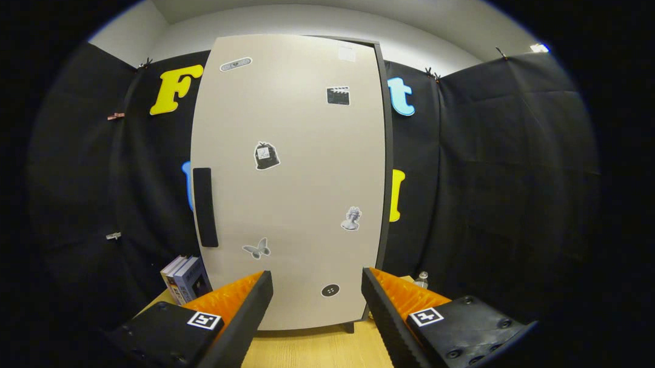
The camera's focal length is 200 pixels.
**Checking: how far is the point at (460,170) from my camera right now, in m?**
0.828m

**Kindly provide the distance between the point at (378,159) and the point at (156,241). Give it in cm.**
94.7cm

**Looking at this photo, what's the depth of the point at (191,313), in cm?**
6.0cm

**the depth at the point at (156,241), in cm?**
59.9cm

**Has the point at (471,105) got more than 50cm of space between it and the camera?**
Yes

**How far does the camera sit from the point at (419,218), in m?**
0.954m

